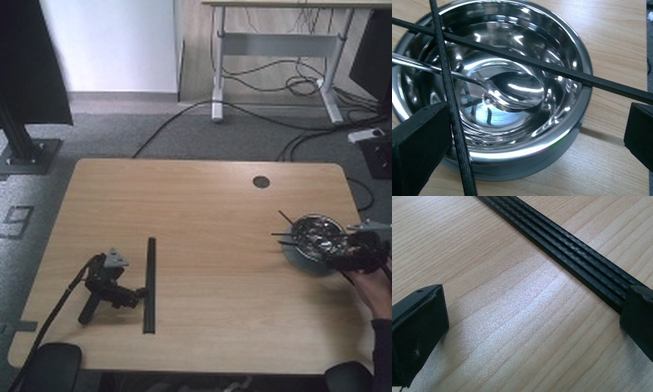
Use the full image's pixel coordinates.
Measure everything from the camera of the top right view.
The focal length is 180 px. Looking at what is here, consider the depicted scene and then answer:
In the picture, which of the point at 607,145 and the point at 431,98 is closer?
the point at 431,98

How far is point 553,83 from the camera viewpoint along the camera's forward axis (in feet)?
0.498

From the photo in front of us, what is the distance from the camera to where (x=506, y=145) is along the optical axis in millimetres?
101

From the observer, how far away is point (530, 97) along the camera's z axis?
150mm

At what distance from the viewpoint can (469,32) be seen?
0.524 feet

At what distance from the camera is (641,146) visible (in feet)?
0.264

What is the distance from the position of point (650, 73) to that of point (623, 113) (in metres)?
1.066

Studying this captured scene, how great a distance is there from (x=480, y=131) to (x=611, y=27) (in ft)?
0.663

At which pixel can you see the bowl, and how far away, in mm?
(503, 120), 148 mm

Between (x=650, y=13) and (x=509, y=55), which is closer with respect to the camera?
(x=509, y=55)

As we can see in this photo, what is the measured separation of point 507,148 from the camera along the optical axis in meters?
0.098

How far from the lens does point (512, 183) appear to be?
0.441 feet

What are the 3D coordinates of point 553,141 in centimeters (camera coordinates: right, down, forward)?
(1.7, 2.5, 10.1)

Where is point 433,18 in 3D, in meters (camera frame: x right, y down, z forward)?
(-0.068, -0.061, 0.134)

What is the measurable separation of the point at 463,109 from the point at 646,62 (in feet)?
0.664

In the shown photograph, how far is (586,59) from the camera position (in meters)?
0.129

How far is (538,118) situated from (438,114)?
3.32 inches

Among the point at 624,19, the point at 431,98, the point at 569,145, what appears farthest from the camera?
the point at 624,19

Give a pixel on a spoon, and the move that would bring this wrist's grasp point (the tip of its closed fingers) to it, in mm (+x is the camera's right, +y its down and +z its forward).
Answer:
[512, 87], offset (-17, -15, 37)
